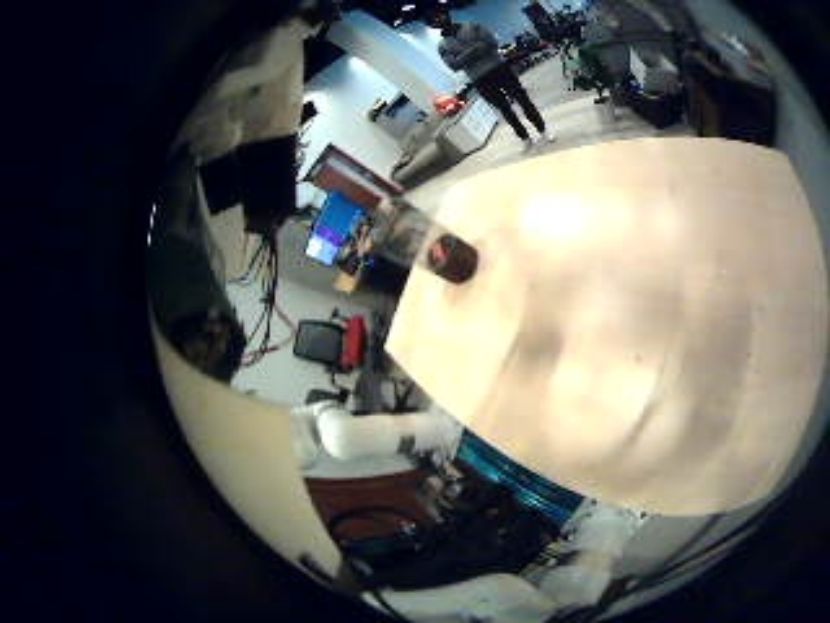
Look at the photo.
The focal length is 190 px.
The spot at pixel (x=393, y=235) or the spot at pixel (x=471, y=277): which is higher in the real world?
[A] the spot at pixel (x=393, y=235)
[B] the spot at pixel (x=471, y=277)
A
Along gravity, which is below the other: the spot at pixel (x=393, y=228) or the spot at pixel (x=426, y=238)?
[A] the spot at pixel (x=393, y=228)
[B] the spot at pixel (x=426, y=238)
B
